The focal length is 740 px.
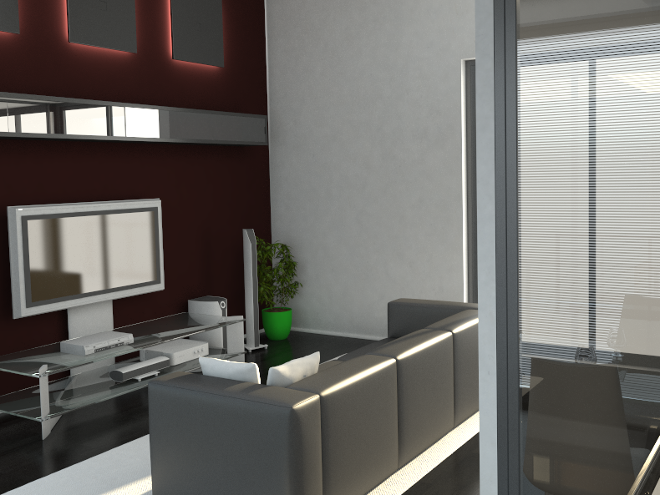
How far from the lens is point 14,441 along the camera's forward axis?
4.89 metres

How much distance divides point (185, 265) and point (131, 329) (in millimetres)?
985

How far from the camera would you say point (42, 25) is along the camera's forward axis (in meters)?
5.66

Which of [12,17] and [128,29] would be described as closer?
[12,17]

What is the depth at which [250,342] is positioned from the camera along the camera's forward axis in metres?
7.20

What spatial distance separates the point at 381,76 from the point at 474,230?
1.76 m

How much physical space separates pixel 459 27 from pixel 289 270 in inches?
115

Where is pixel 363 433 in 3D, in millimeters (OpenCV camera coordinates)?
(173, 948, 3802)

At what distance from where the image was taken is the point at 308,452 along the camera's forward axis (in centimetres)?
339

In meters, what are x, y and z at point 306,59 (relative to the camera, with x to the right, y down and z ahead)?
(-0.25, -1.95, 7.63)

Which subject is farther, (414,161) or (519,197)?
(414,161)

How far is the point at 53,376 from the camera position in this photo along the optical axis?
588 centimetres

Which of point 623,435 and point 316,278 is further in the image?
point 316,278

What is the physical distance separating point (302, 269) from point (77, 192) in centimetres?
267

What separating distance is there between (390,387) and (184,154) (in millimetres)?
3751

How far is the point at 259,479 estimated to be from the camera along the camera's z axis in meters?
3.40

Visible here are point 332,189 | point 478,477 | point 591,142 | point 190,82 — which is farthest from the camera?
point 332,189

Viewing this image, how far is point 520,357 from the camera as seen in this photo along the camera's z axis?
191 cm

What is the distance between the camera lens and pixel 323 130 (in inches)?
299

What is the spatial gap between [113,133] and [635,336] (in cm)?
493

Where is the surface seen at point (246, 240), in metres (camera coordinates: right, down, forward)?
(-0.79, -0.07, 7.10)

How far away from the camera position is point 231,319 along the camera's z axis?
21.3ft

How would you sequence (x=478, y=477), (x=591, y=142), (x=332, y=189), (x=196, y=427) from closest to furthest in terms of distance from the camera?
(x=591, y=142)
(x=196, y=427)
(x=478, y=477)
(x=332, y=189)
